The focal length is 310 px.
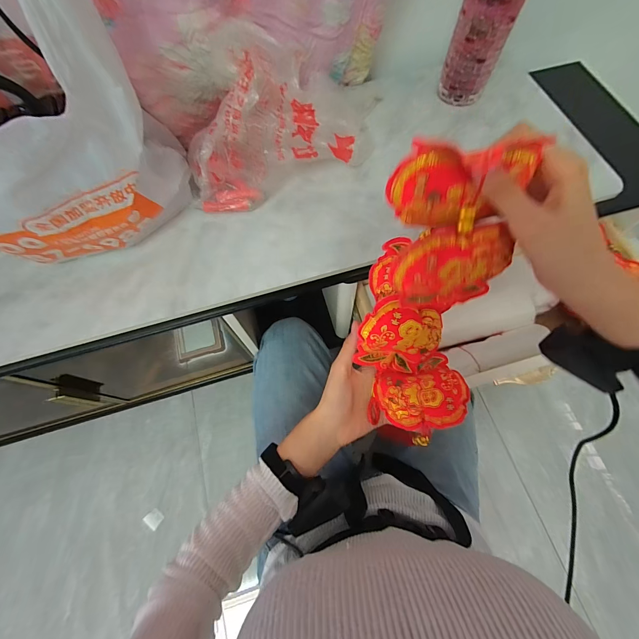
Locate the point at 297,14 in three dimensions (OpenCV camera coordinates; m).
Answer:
(-0.027, -0.367, 0.375)

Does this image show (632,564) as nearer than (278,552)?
No

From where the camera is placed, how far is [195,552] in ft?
1.030

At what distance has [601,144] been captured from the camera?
2.086ft

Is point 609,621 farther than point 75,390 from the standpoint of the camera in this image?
Yes

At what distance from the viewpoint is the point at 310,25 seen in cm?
39.3

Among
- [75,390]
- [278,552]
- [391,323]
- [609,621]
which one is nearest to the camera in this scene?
[391,323]

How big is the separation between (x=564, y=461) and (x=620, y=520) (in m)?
0.141

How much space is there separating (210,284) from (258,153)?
0.174 m

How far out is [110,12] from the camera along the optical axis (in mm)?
322

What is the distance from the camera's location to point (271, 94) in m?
0.354

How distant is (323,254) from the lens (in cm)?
41.7

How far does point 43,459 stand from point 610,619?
54.99 inches

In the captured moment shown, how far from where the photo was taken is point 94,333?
378 millimetres

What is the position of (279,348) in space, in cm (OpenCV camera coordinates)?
(-7.7, 5.6, 59.6)

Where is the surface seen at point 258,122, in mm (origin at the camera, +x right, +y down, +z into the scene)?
(-71, -228, 361)

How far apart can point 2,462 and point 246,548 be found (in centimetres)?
90.0

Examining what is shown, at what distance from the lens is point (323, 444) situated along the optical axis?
350 millimetres

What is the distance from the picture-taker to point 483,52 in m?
0.439

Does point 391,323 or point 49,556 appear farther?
point 49,556

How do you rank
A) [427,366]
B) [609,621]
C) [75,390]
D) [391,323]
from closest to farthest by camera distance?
[391,323], [427,366], [75,390], [609,621]

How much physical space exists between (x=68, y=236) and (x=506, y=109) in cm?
64.6

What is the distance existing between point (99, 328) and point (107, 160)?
0.193m
